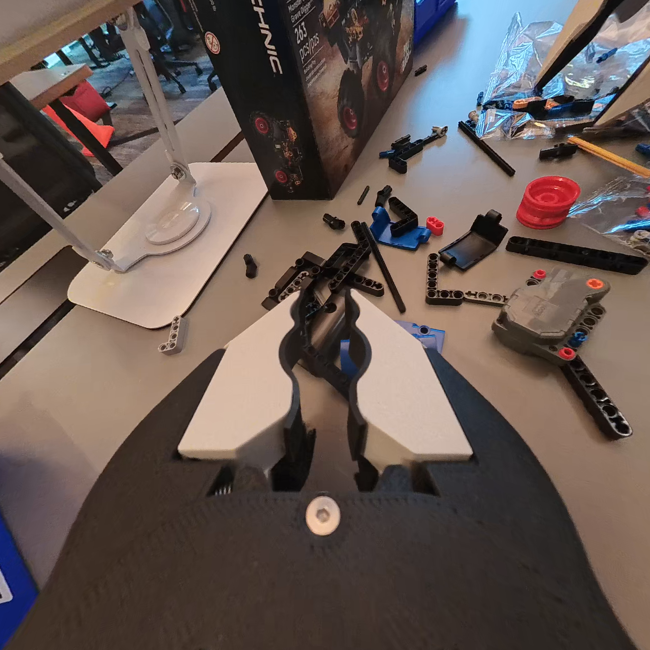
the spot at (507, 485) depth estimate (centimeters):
5.8
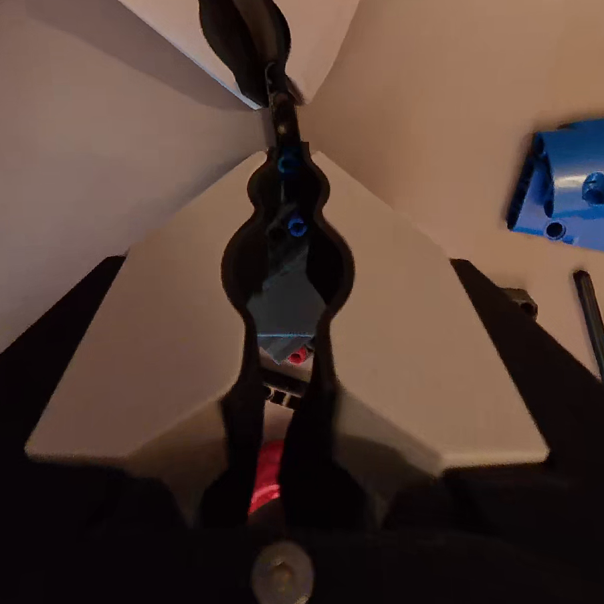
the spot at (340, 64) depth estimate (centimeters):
14.5
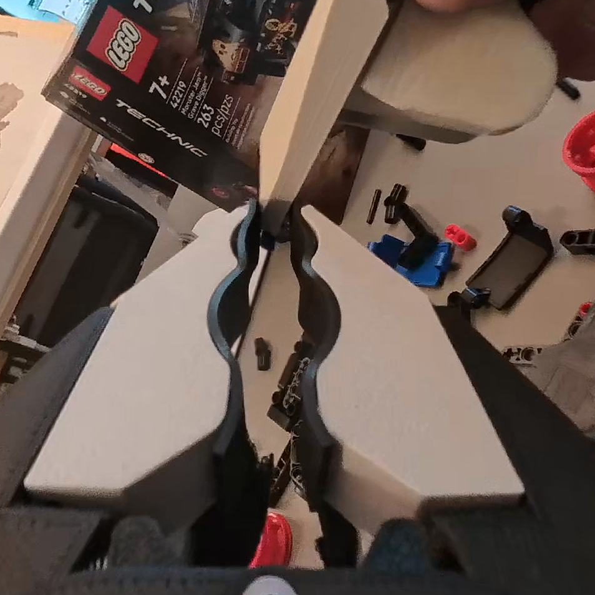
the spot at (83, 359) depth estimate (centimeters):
8.3
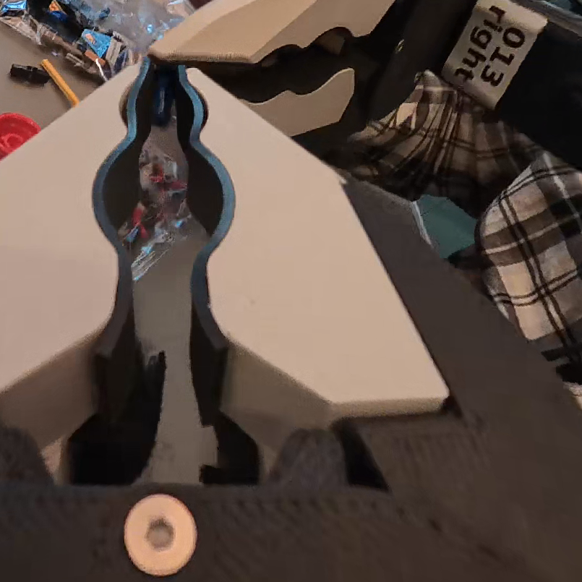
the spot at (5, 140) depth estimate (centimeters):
26.6
